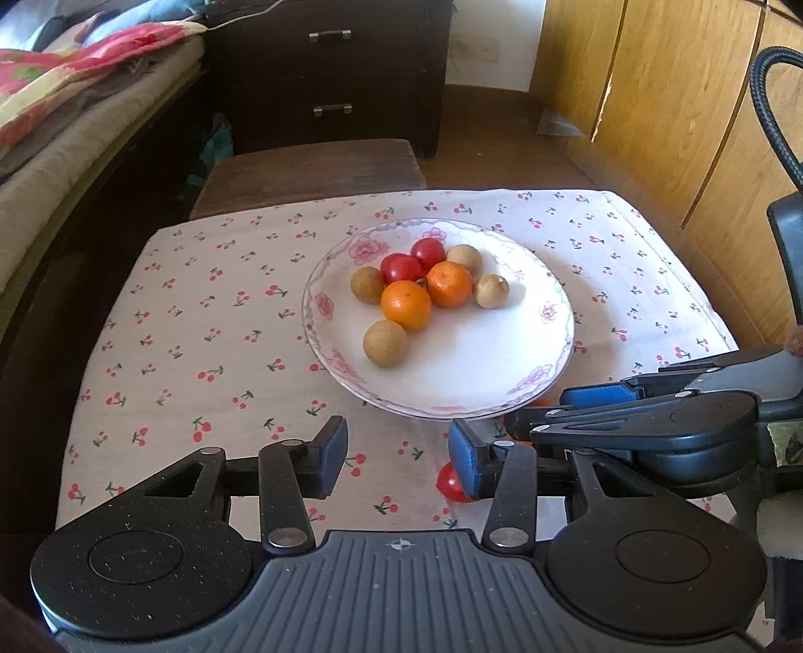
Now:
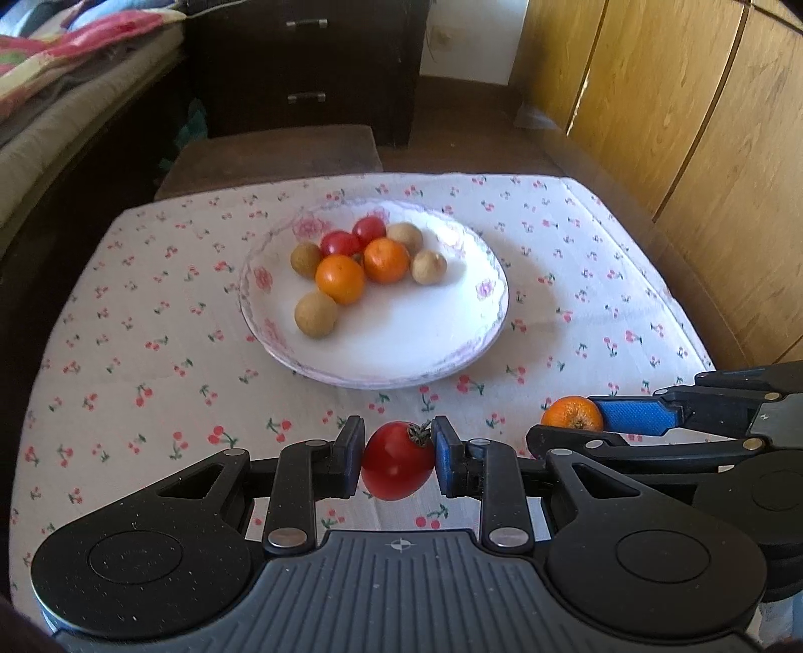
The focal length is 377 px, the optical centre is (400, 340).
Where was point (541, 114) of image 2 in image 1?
[565, 120]
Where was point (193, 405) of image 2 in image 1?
[258, 440]
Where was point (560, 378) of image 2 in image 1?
hidden
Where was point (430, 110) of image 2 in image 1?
[454, 119]
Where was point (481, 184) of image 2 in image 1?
[527, 200]
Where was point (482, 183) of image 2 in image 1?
[528, 199]
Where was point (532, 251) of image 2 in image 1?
[583, 269]
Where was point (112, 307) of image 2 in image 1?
[155, 333]
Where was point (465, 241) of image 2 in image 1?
[524, 262]
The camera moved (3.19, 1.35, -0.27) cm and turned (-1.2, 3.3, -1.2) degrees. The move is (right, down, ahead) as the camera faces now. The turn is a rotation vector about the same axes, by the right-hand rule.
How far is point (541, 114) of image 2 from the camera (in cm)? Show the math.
In image 1: (565, 120)
Lens distortion: too large to triangulate
Depth by eye ≈ 102.1 cm
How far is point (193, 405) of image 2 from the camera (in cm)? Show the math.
In image 1: (258, 440)
Lens distortion: too large to triangulate
Depth by eye ≈ 21.4 cm
